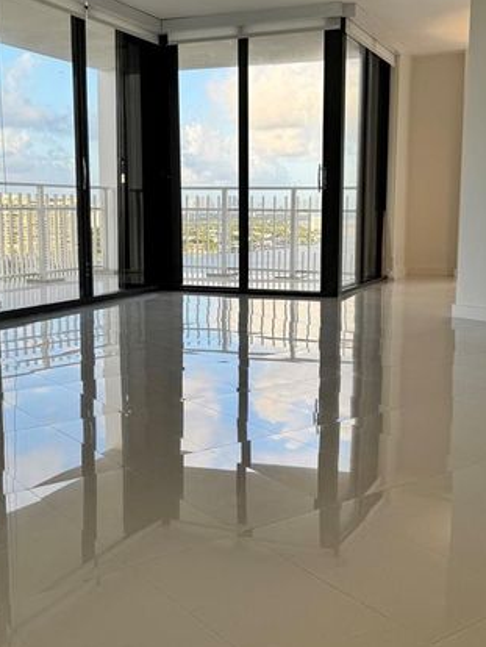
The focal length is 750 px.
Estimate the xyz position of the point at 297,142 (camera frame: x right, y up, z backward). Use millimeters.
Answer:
(504, 1662, -6818)

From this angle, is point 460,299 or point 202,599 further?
point 460,299

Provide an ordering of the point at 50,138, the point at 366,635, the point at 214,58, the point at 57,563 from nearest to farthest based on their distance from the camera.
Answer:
the point at 366,635 < the point at 57,563 < the point at 50,138 < the point at 214,58

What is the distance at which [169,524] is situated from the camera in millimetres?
1999

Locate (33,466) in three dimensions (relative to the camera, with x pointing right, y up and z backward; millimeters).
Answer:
(-676, -461, -2431)

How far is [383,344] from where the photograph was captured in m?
4.60

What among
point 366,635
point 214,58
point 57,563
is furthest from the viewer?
point 214,58

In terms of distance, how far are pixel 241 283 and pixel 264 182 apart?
993 mm

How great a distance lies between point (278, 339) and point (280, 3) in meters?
3.24

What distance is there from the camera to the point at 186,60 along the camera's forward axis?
276 inches

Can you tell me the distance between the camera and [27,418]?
2976 mm

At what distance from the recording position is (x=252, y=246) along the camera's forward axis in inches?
286

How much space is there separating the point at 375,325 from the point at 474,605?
3.79m

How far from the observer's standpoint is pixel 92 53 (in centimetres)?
628

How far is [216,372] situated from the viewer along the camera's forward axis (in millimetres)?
3785

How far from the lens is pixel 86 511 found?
2.07m

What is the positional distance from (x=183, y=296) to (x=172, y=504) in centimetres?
495

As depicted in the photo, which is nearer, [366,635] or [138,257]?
[366,635]

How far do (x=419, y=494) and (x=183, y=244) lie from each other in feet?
18.1

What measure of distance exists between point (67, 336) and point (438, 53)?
5706mm

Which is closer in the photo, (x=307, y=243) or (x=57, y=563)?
(x=57, y=563)

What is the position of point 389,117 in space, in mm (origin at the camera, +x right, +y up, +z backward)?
(1625, 2274, -8176)

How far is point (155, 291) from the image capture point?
731 cm
